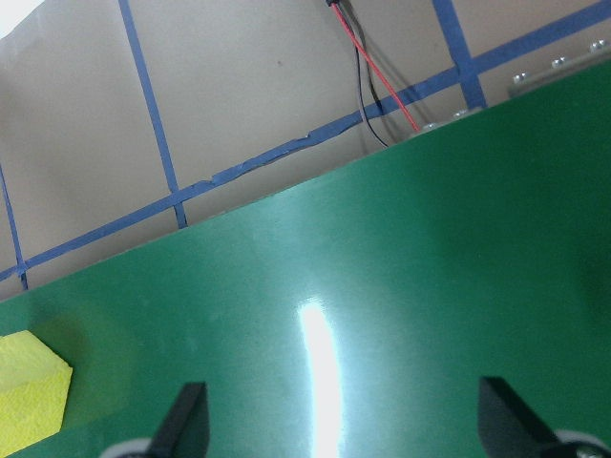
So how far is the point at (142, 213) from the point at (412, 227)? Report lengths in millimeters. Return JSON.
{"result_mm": 265}
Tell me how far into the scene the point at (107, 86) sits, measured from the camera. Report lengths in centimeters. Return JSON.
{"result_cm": 39.7}
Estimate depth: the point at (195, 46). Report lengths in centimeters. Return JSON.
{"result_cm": 34.6}
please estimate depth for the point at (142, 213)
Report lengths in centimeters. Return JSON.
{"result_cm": 38.5}
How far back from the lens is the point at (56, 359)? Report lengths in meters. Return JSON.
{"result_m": 0.333}
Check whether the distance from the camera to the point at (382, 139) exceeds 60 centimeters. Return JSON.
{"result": false}
